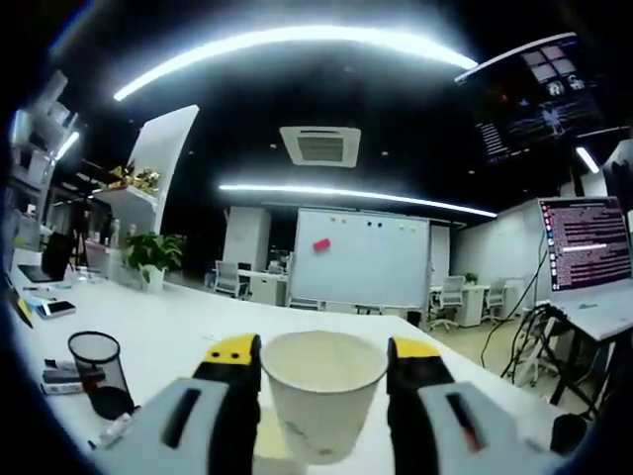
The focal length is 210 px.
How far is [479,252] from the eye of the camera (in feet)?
14.80

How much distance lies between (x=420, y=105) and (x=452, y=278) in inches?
110.98

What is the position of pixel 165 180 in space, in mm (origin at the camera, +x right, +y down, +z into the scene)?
(-1091, -389, 1073)

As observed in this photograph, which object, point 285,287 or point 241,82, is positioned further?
point 285,287

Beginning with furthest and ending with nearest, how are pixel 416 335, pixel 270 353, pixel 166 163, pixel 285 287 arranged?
pixel 285 287
pixel 166 163
pixel 416 335
pixel 270 353

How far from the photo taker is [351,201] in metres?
5.01

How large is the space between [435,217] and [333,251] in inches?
198.30

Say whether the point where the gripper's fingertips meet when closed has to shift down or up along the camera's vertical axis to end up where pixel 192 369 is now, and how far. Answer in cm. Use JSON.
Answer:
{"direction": "down", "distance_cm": 20.3}

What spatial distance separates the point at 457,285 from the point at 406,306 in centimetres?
265.7

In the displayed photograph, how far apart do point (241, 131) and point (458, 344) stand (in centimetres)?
427.9

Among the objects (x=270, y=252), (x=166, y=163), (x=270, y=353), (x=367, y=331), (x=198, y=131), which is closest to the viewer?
(x=270, y=353)

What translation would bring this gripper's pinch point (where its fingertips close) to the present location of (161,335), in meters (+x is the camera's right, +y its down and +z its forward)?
(-0.441, 0.202, 0.245)

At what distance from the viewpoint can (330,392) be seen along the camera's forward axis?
0.208 ft

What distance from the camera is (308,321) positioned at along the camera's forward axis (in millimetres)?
840

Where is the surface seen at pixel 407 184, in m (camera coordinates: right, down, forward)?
(1.558, -1.009, 3.657)

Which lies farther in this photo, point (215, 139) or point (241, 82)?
point (215, 139)

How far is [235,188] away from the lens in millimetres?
4333

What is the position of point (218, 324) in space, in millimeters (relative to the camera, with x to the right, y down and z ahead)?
(-369, 296, 602)

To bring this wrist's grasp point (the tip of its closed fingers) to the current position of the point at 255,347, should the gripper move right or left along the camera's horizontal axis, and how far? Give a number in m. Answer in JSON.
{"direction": "left", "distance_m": 0.046}

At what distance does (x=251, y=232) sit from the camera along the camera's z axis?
5.76 metres

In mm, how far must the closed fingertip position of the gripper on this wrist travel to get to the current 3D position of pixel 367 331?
704

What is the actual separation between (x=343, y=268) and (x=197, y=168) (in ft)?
12.24

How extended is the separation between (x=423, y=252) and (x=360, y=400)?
1.35 metres

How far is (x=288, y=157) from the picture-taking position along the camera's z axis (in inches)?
124.18

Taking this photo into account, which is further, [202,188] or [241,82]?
[202,188]

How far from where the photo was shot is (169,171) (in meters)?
1.10

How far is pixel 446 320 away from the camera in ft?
10.64
